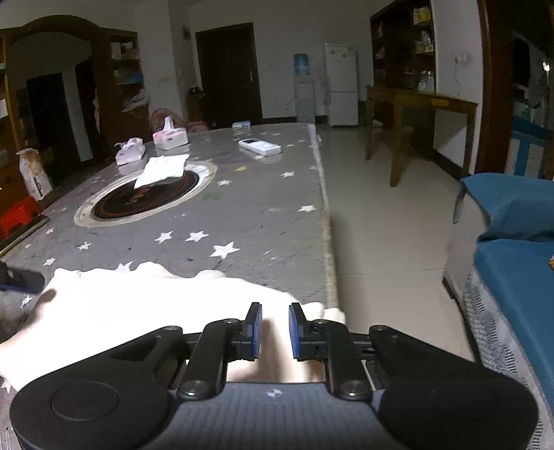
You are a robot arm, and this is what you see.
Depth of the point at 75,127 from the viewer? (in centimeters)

360cm

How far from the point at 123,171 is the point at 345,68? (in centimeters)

417cm

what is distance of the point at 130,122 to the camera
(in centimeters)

339cm

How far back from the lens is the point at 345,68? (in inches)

147in

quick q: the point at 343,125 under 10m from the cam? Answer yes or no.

Yes

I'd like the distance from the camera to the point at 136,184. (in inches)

21in

